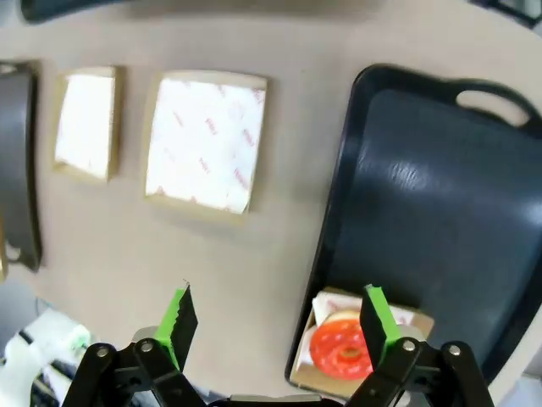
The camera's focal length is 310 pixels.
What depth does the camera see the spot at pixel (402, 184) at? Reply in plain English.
The estimated depth of the spot at pixel (402, 184) from the camera is 28.4 centimetres.

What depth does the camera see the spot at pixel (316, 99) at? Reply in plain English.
The estimated depth of the spot at pixel (316, 99) from the camera is 28.9 centimetres.

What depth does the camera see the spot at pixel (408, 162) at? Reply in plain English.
The estimated depth of the spot at pixel (408, 162) from the camera is 27.7 centimetres.

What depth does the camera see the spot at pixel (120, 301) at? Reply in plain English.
The estimated depth of the spot at pixel (120, 301) from the camera is 44.3 centimetres.

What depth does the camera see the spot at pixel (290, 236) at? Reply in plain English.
The estimated depth of the spot at pixel (290, 236) from the camera is 33.6 centimetres.

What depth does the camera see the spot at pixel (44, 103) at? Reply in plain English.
The estimated depth of the spot at pixel (44, 103) from the camera is 38.2 centimetres.

